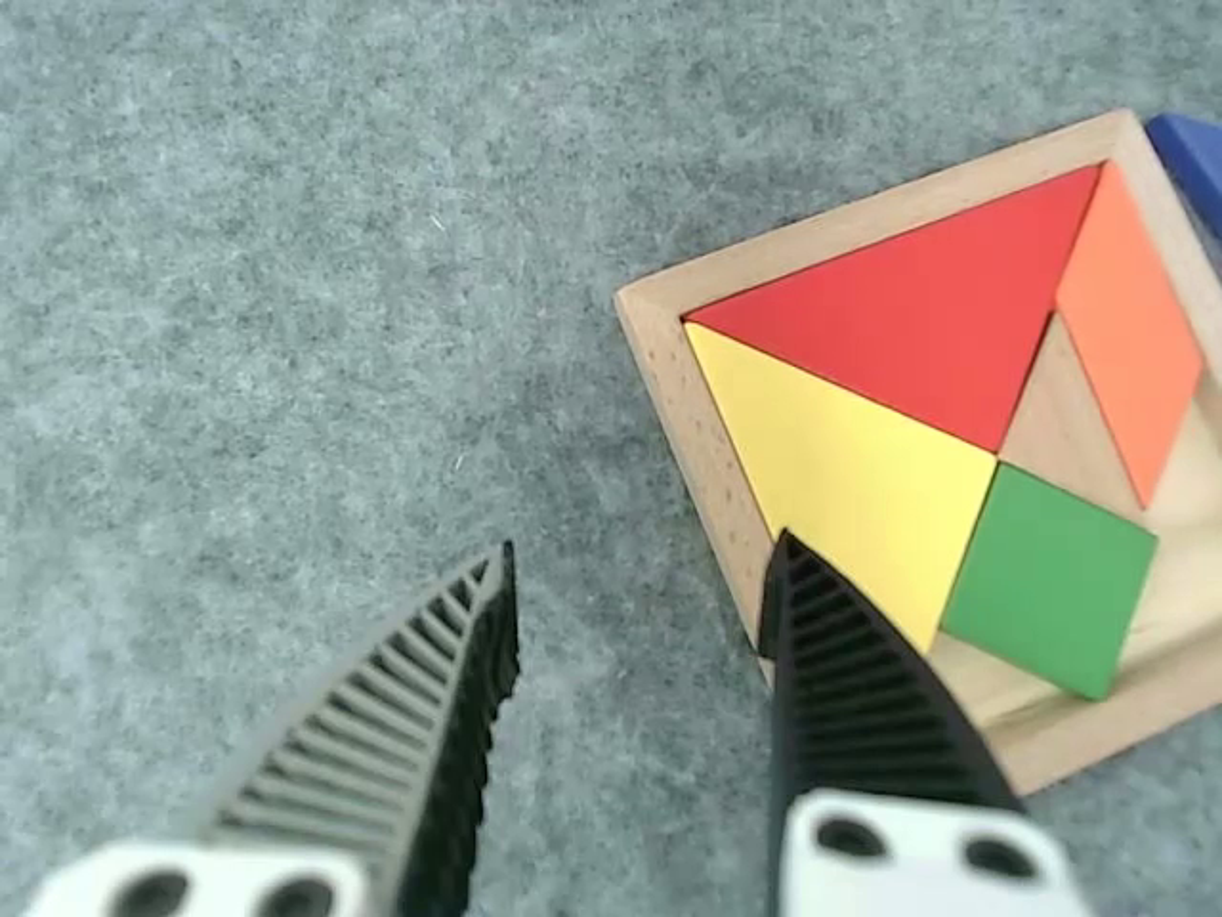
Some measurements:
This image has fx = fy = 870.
Q: Could a parallel gripper set to 1 cm close around the green square? Format: JSON
A: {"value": false}
Q: How far is the orange parallelogram from where the picture was taken? Answer in centimetres. Format: JSON
A: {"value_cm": 16.8}
Q: Compute the depth of the red triangle seen at (919, 308) in camera coordinates. Answer in centimetres. Format: JSON
A: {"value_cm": 16.6}
Q: Estimate how far from the lens the green square is. Answer in centimetres. Format: JSON
A: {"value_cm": 16.1}
